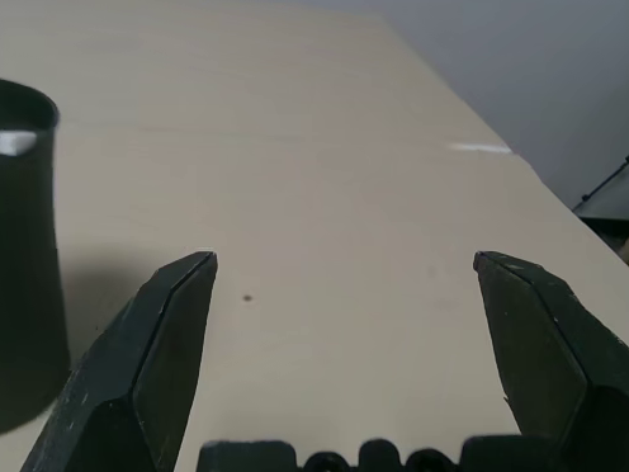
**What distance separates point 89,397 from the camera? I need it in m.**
0.08 m from the camera.

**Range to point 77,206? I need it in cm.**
Somewhere near 30 cm.

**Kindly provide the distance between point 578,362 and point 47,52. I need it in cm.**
About 58 cm.

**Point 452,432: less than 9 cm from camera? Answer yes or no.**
No.

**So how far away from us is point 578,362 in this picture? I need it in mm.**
About 84 mm from the camera.

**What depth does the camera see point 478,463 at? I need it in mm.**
It's about 62 mm away.

